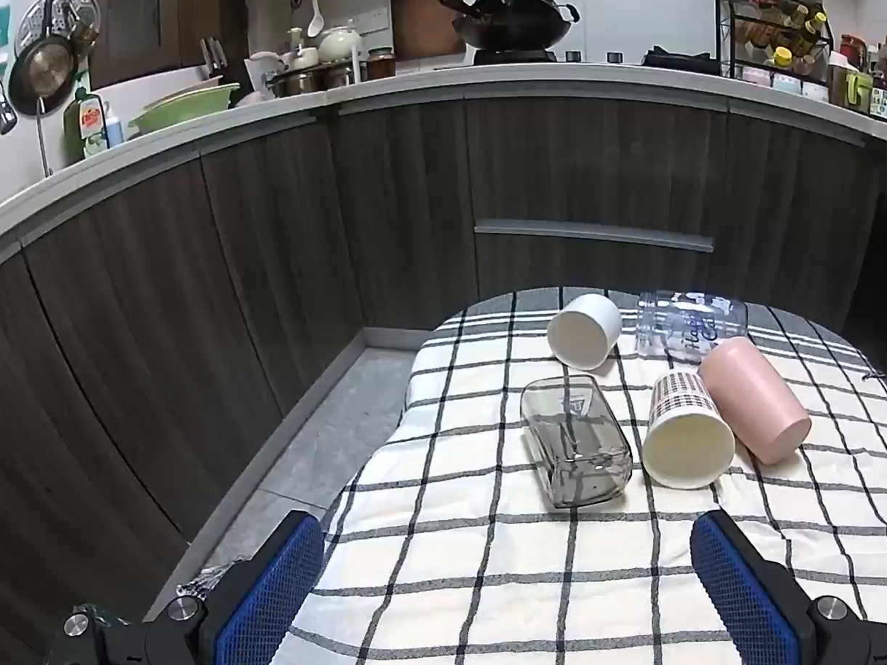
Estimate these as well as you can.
Rotate the picture so its left edge becomes the top. Is the white cup at (x=582, y=335) now below or above the pink cup at (x=748, y=390)?
Above
In the image, which direction should the pink cup at (x=748, y=390) be nudged to increase its distance from the white cup at (x=582, y=335), left or right?
Right
